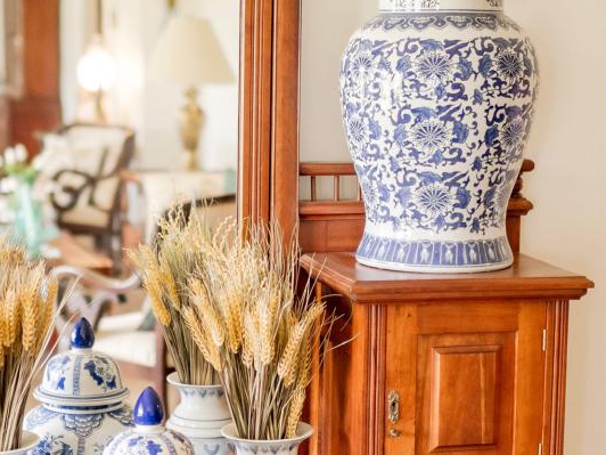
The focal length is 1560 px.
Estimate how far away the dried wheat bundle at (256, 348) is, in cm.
241.4
